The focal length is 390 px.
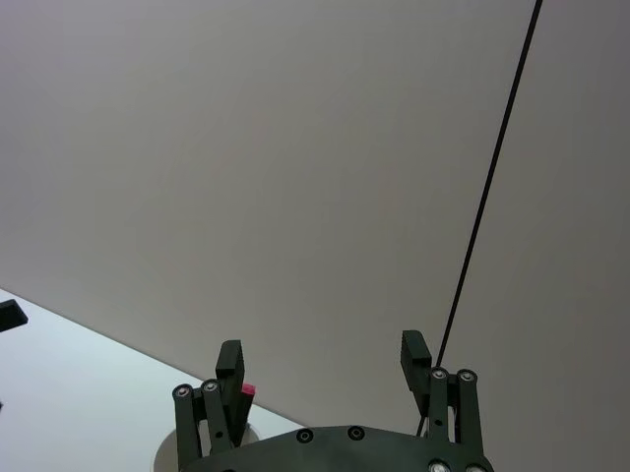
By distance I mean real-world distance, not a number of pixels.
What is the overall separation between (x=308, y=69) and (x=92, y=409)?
1.590 ft

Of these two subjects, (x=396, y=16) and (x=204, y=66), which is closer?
(x=396, y=16)

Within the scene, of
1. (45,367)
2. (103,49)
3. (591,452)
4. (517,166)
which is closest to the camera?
(517,166)

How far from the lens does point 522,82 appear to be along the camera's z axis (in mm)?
284

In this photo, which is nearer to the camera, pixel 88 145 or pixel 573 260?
pixel 573 260

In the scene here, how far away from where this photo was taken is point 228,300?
482 mm

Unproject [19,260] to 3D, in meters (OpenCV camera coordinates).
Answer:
(-0.498, 0.040, 0.651)

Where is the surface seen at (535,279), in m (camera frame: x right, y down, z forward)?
(0.186, 0.037, 0.323)

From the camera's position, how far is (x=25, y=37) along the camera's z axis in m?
0.478

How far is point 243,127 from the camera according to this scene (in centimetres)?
39.5

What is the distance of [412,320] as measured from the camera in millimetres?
383

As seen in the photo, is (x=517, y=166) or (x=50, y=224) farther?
(x=50, y=224)

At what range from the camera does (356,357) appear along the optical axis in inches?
16.80

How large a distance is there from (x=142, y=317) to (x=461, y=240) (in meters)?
0.456

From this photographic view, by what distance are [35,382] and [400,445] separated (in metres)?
0.594

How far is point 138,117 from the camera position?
44.8 centimetres

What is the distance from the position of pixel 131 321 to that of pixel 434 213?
46.9cm

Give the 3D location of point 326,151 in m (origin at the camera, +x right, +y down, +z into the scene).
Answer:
(0.013, -0.080, 0.366)

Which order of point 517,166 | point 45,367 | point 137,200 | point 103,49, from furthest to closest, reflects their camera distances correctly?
point 45,367, point 137,200, point 103,49, point 517,166

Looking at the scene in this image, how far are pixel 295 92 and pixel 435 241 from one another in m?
0.188

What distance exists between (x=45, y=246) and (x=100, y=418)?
29.1cm

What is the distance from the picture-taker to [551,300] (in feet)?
1.057

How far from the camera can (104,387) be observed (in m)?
0.519
